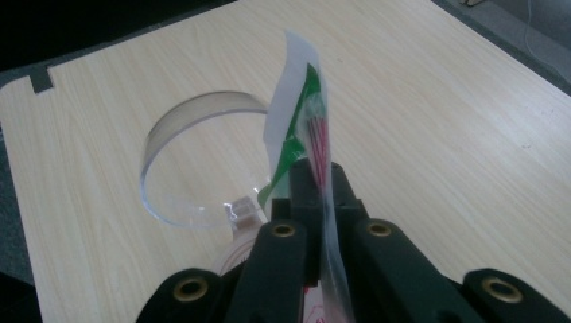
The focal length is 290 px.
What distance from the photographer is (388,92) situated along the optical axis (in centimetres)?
35.7

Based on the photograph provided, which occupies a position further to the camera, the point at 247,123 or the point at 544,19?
the point at 544,19

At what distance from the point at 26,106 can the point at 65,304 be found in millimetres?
242

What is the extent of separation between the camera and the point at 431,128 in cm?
33.2

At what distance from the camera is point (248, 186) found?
0.296 m

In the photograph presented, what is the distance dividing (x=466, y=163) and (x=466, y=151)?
0.62 inches

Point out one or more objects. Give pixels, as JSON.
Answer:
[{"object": "clear plastic measuring cup", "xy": [194, 162]}]

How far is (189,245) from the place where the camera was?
26.8cm

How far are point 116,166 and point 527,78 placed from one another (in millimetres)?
504

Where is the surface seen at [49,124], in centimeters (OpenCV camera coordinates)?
(-26.9, -4.2, 33.1)

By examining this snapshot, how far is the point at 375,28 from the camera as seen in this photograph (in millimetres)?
411

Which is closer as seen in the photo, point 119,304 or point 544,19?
point 119,304

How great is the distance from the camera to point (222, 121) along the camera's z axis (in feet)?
1.095

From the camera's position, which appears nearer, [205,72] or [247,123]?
[247,123]

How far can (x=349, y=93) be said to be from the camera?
0.355 metres

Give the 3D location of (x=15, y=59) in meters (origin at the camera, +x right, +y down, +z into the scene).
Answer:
(-0.930, -0.350, 1.006)

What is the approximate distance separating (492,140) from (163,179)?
360 millimetres

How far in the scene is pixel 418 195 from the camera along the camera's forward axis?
0.293m
